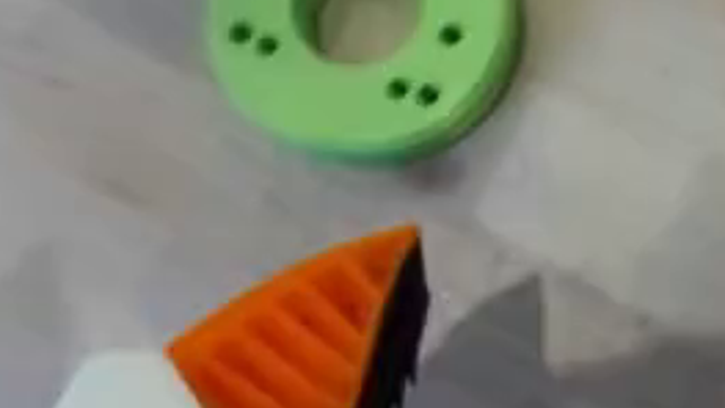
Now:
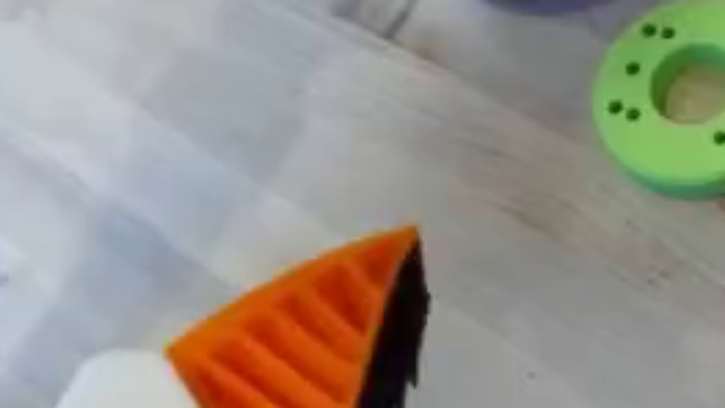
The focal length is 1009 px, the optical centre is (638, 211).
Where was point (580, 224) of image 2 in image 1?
[193, 199]
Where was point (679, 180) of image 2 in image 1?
[340, 146]
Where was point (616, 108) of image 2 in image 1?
[241, 35]
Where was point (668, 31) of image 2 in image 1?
out of view
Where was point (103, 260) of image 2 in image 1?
out of view
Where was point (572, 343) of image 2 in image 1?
hidden
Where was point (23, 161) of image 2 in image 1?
out of view
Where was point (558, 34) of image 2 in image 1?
out of view
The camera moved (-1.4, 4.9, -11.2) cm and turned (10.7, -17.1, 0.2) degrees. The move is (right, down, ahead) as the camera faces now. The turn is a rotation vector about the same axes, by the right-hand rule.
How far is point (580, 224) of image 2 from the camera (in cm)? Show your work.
Same point in image 1: (193, 199)
Lens distortion: small
Corrected for the turn = (193, 199) rotated by (-10.7, 17.1, -0.2) degrees = (517, 385)
Disparity in y = 385 - 224 = 161 px
Pixels from centre = 385 - 211 = 174 px
Depth = (focal length * move down - pixels from centre * move ahead) / disparity = (1009 * 4.9 - 174 * (-11.2)) / 161 = (4944.1 - (-1948.8)) / 161 = 6892.9 / 161 = 42.8 cm
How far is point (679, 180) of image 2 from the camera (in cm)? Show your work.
Same point in image 1: (340, 146)
Lens distortion: small
Corrected for the turn = (340, 146) rotated by (-10.7, 17.1, -0.2) degrees = (650, 336)
Disparity in y = 336 - 180 = 156 px
Pixels from centre = 336 - 211 = 125 px
Depth = (focal length * move down - pixels from centre * move ahead) / disparity = (1009 * 4.9 - 125 * (-11.2)) / 156 = (4944.1 - (-1400)) / 156 = 6344.1 / 156 = 40.7 cm
